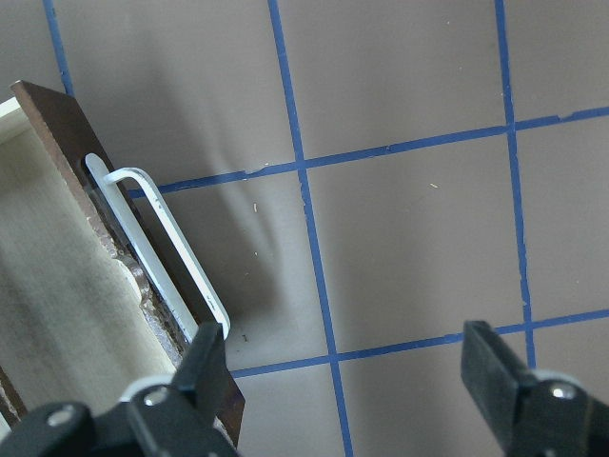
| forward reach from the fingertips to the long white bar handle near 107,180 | 0.20 meters |
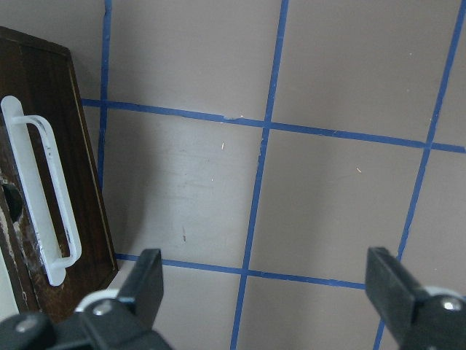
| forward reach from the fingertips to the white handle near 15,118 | 0.19 meters |
